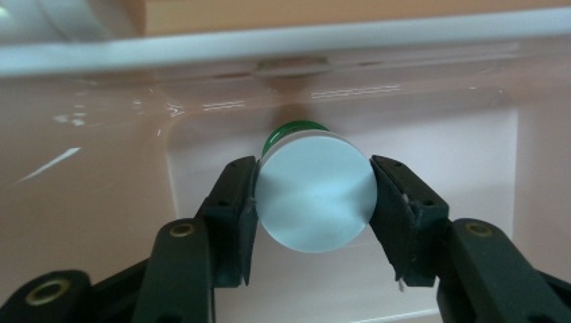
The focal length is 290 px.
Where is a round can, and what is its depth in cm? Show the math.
Location: (317, 193)
Edges: (256, 187), (376, 187)
Apparent size = 376 - 256 = 120 px
Physical size ≈ 3.9 cm
Depth = focal length × physical size / apparent size = 290 × 3.9 / 120 = 9.4 cm
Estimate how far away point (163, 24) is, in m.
0.144
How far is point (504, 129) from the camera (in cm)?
17.1
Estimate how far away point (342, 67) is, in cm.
15.2
